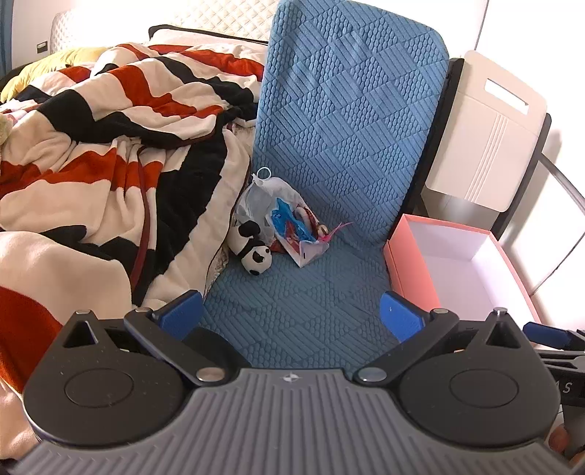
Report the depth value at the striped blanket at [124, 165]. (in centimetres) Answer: Depth: 40.2 cm.
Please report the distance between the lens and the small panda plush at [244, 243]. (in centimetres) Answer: It's roughly 53.2 cm from the lens.
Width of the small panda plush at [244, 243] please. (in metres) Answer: About 0.059 m, judging by the image.
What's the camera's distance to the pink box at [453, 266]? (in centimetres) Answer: Roughly 66.2 cm.
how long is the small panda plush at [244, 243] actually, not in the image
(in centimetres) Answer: I make the small panda plush at [244, 243] about 10.3 cm.
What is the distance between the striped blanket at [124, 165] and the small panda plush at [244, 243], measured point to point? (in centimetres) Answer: Just about 27.2 cm.
